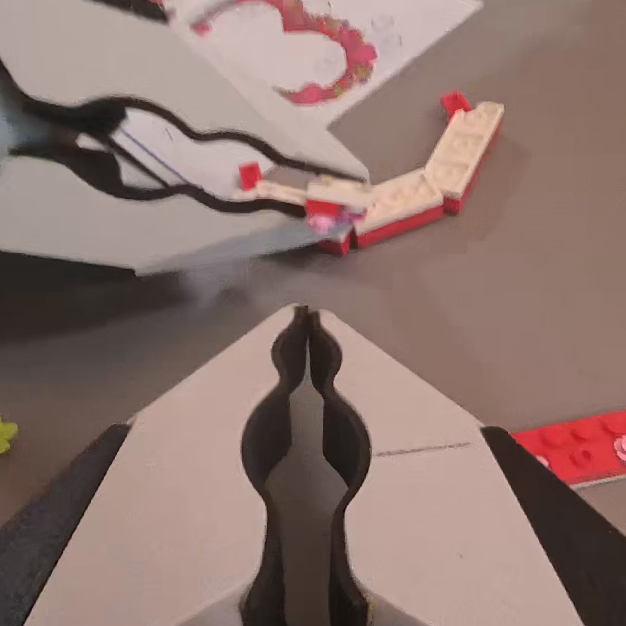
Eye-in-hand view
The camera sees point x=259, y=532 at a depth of 7.6 centimeters.
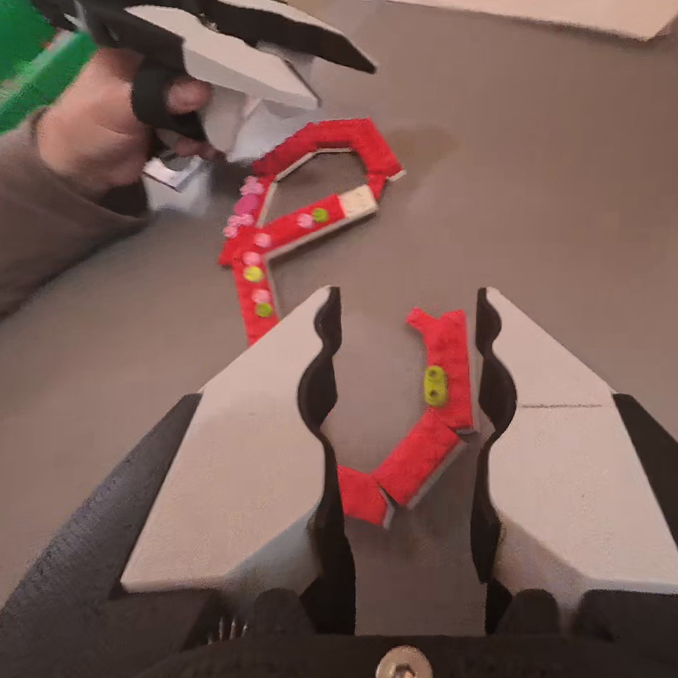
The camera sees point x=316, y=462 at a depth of 8.1 centimeters.
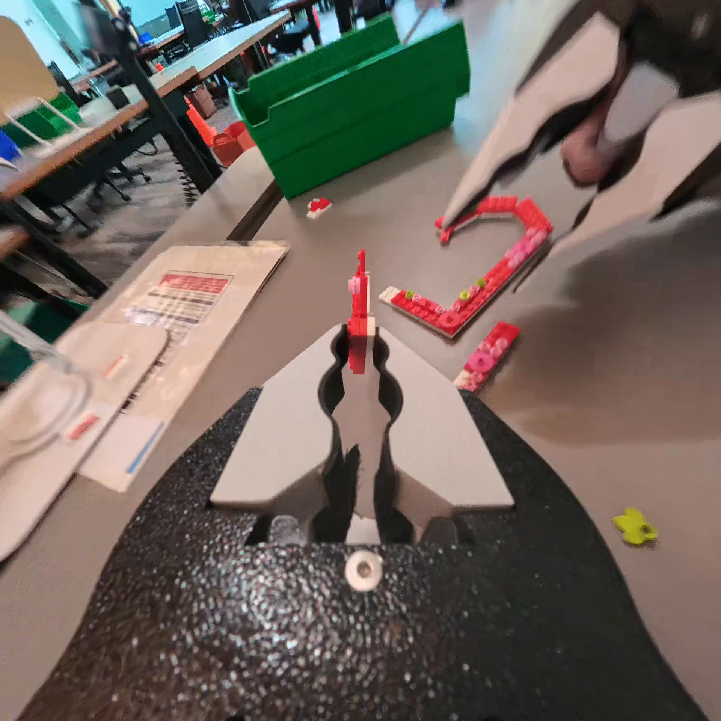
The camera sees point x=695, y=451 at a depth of 15.7 centimeters.
